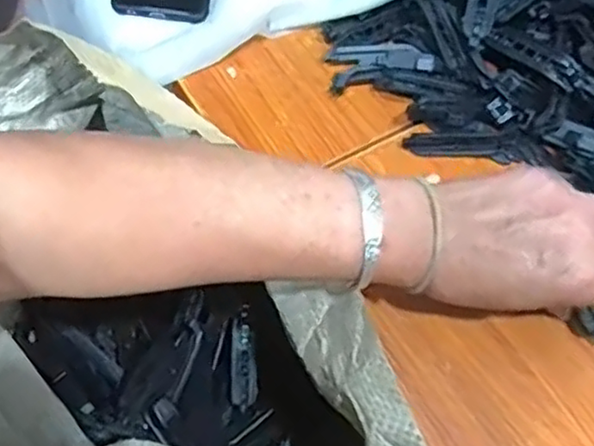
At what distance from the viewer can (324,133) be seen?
475mm

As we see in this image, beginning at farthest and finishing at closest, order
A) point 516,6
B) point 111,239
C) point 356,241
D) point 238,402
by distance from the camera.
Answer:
point 238,402, point 516,6, point 356,241, point 111,239

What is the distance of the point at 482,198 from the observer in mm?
370

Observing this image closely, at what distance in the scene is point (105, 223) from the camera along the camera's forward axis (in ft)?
0.937

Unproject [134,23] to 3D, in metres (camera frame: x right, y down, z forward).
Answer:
(-0.124, -0.153, 0.494)

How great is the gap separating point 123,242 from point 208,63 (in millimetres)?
228

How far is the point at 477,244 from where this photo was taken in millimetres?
357

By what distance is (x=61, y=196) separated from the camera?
0.275 metres

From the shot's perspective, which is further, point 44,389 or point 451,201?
point 44,389

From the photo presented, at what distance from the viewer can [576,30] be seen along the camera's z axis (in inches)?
17.95

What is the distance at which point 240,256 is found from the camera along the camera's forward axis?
0.323 m

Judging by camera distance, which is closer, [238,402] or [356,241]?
[356,241]

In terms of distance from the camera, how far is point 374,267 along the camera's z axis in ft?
1.139

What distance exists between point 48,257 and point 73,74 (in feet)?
0.901

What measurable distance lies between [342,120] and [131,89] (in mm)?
151

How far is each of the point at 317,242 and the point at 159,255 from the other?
0.077 meters

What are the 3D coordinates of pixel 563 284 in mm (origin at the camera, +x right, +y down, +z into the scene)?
(134, 30, 357)

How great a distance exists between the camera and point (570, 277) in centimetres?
35.5

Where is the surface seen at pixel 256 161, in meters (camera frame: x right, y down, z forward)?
(-0.021, -0.031, 0.331)

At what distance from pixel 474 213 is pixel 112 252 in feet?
0.623

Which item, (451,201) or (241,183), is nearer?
(241,183)

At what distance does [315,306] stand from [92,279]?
14.6 centimetres

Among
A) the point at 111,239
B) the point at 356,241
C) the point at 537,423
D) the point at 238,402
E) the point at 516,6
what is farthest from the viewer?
the point at 238,402
